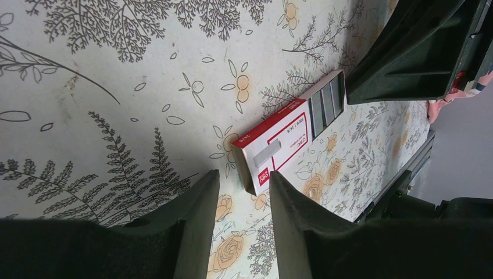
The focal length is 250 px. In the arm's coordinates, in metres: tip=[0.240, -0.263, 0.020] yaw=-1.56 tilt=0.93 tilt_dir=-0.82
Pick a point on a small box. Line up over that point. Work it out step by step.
Small box: pixel (276, 142)
Going straight down, the gripper lands at: (229, 167)
Error right in the picture: about 0.030 m
Error up in the picture: about 0.014 m
Picture right, in the arm's axes = (cos(yaw), sin(yaw)) = (cos(-1.56), sin(-1.56)) = (0.011, -1.000)
Picture up, in the arm's axes = (-sin(yaw), cos(yaw)) = (1.000, 0.011)
Move = error right * picture right + error up * picture up = 0.030 * (0.011, -1.000) + 0.014 * (1.000, 0.011) = (0.014, -0.030) m
Goal = tip + move = (0.240, -0.263) + (0.014, -0.030) = (0.254, -0.293) m
Length of the move = sqrt(0.014^2 + (-0.030)^2) = 0.033 m
Lined up before the move (within 0.02 m)? 0.033 >= 0.02, so no
